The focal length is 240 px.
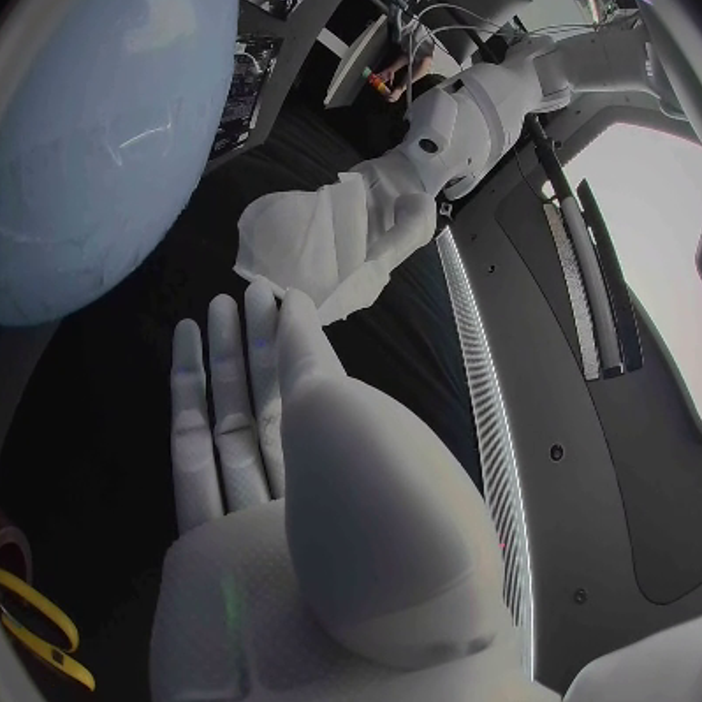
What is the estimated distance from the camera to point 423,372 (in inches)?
48.74

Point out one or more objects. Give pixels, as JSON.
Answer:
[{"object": "balloon", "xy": [92, 129]}, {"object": "mask", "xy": [303, 243]}]

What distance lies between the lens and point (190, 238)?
27.27 inches

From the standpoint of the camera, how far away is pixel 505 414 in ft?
4.28

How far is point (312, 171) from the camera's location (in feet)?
4.93

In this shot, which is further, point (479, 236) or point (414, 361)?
point (479, 236)

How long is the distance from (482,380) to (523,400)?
1.005 feet

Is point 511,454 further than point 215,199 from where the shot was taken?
Yes

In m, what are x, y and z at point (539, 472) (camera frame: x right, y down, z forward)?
(1.061, 0.529, 0.996)

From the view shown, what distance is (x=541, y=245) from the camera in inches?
58.17

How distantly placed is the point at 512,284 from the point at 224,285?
194.6 centimetres

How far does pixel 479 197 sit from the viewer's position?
238.4 centimetres

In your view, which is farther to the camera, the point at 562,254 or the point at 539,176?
the point at 539,176

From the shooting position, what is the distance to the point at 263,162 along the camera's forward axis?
1182 mm

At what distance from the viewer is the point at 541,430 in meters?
1.07

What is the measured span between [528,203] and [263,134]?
2360 mm

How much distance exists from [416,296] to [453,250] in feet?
3.98

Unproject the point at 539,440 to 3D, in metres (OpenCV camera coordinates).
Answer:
(1.095, 0.399, 1.064)
